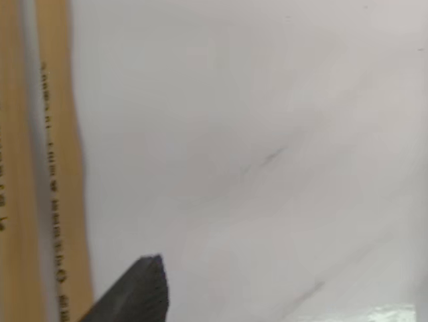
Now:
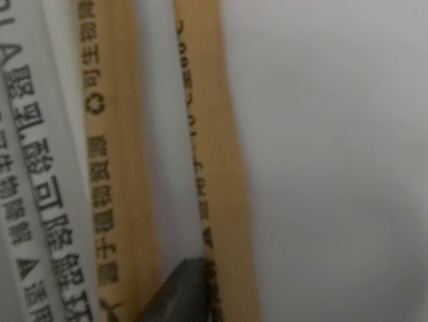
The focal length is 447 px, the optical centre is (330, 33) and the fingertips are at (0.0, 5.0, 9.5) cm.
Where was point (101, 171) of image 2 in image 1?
out of view
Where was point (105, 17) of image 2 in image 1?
[1, 59]
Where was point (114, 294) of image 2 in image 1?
[2, 212]
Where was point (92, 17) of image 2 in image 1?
out of view
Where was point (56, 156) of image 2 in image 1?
out of view
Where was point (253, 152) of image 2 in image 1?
[87, 136]
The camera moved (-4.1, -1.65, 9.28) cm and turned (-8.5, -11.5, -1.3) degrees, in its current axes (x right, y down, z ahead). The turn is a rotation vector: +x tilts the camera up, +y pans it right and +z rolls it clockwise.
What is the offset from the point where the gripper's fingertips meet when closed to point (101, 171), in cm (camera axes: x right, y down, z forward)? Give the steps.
Same point in image 1: out of view, so can't triangulate
Estimated depth ≈ 9.0 cm
Right of the camera ≈ -4.6 cm
Down from the camera ≈ 2.6 cm
Offset = (right, down, depth) - fingertips = (-4.6, 2.6, 9.0) - (0.0, 5.0, 9.5) = (-4.6, -2.4, -0.5) cm
Would the fingertips close on that exact spot? no
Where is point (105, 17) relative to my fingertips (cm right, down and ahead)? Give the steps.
Same point in image 1: (1, 59)
Lens distortion: small, but non-square pixels can throw off triangulation
Estimated depth ≈ 9.4 cm
Right of the camera = (x - centre x) × depth / focal length = (105 - 330) × 9.4 / 447 = -4.7 cm
Down from the camera = (y - centre y) × depth / focal length = (17 - 33) × 9.4 / 447 = -0.3 cm
Offset = (right, down, depth) - fingertips = (-4.7, -0.3, 9.4) - (0.0, 5.0, 9.5) = (-4.7, -5.3, -0.1) cm
Would the fingertips close on that exact spot? no
